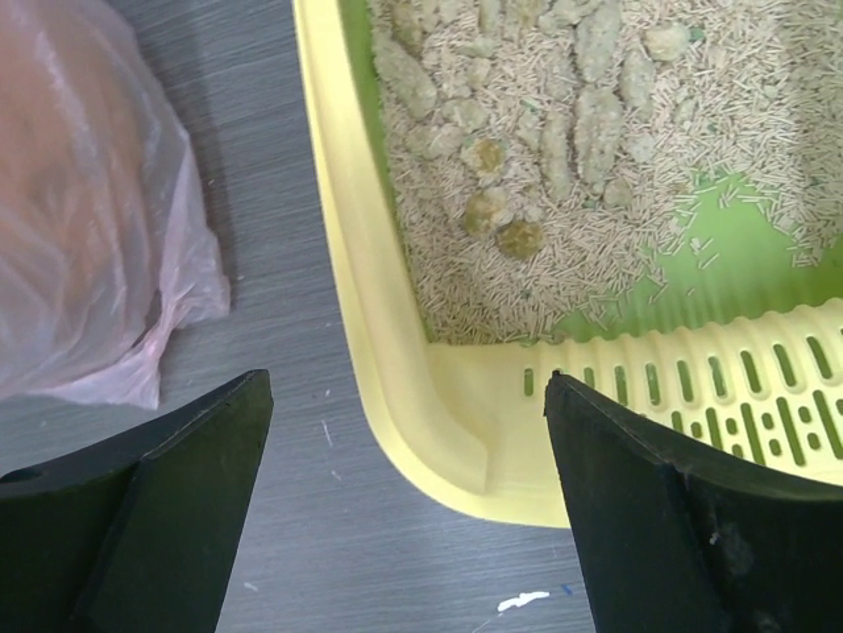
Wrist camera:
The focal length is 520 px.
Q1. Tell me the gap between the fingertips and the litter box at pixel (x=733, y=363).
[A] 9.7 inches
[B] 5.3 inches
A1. [B] 5.3 inches

